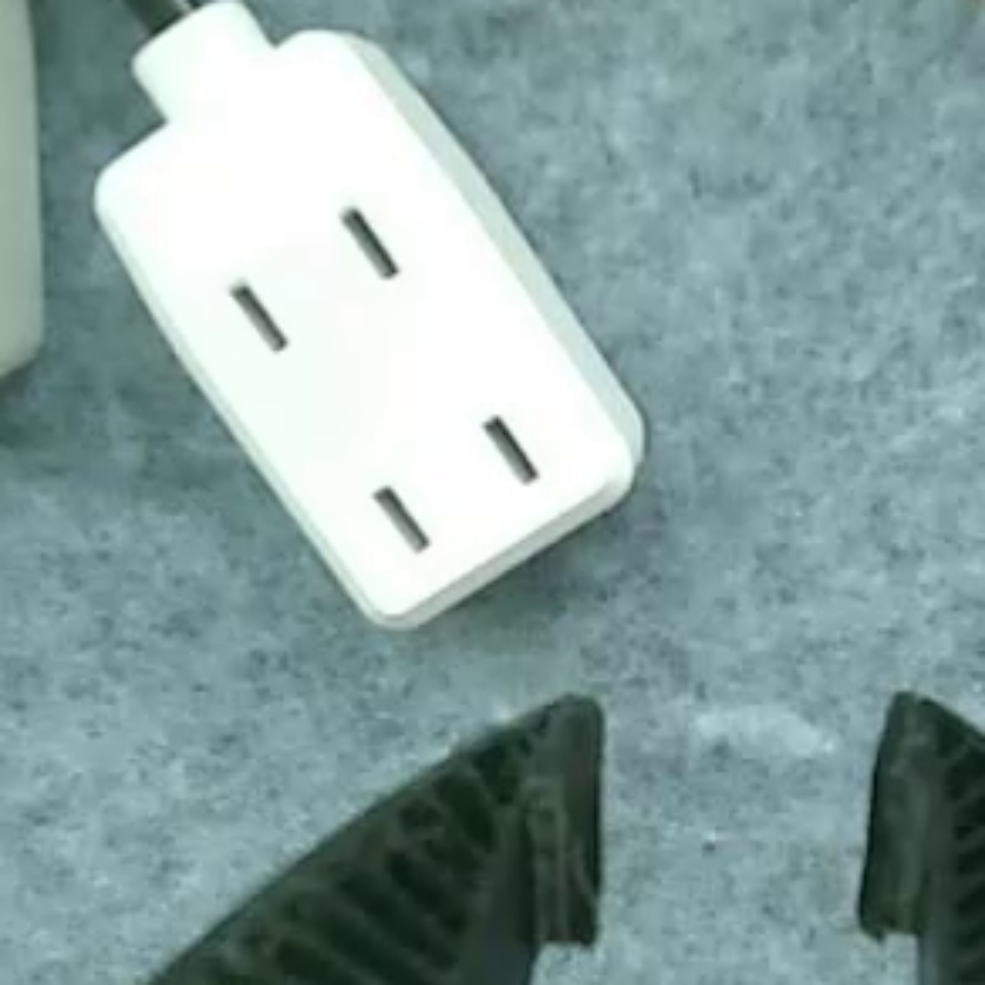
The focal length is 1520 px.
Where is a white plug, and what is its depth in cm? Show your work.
Location: (335, 274)
Endpoints: (173, 29), (525, 557)
Span in the image = sqrt((525 - 173)^2 + (557 - 29)^2) = 635 px
True span: about 5.6 cm
Depth = focal length * true span / span in the image = 1520 * 5.6 / 635 = 13.4 cm
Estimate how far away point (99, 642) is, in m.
0.164
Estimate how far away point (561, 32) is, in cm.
14.6
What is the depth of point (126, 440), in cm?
15.8
